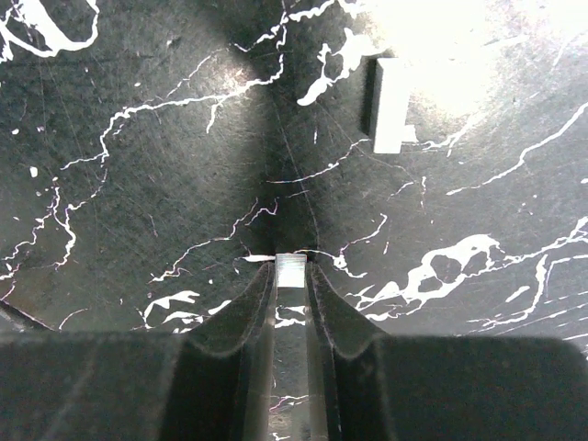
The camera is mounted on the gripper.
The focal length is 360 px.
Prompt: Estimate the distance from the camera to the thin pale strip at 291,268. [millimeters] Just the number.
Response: 151

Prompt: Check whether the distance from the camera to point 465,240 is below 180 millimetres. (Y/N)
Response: Y

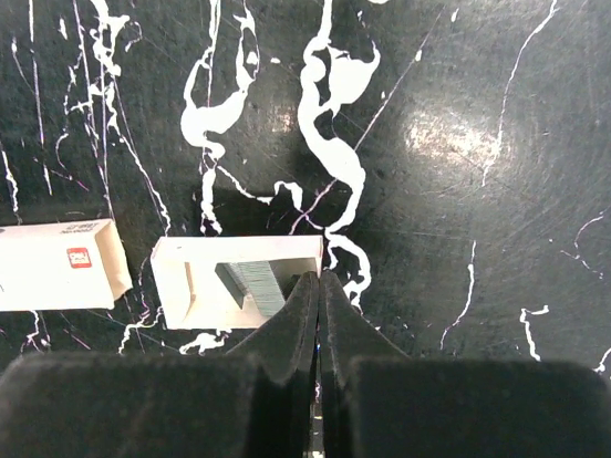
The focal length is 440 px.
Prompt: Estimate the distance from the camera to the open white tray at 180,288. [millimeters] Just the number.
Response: 148

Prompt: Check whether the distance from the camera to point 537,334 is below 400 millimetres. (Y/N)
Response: Y

